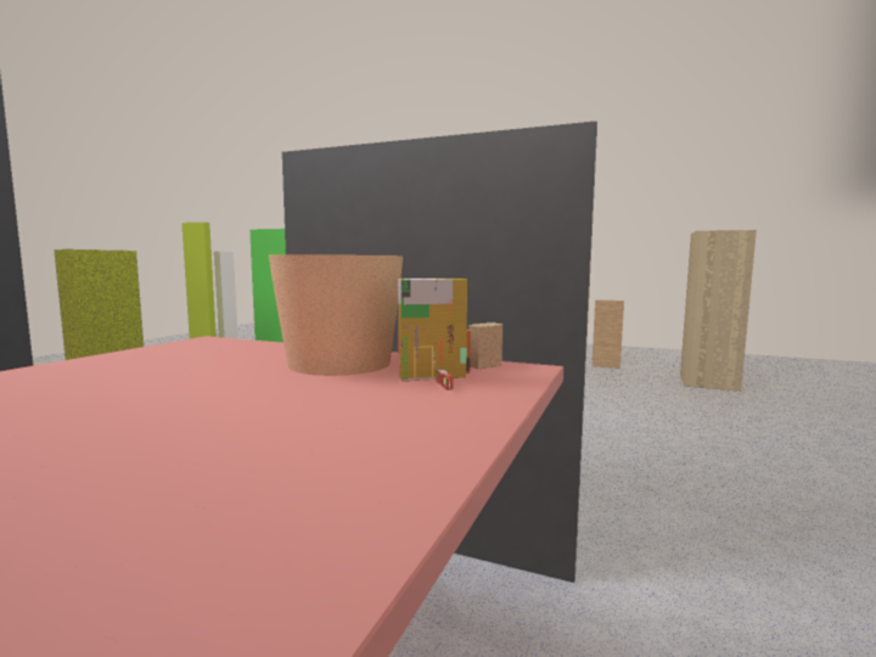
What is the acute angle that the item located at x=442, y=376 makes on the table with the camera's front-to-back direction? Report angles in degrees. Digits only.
17
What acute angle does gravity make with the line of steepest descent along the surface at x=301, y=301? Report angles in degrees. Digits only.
7
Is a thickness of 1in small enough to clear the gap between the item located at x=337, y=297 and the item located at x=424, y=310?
yes
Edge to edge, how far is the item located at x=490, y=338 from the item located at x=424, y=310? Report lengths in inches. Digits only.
2
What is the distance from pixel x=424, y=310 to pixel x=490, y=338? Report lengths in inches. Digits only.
7
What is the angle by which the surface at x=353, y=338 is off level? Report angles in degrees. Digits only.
82
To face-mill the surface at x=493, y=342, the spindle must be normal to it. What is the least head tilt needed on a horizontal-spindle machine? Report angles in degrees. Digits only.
0
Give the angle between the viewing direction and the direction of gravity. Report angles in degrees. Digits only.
82
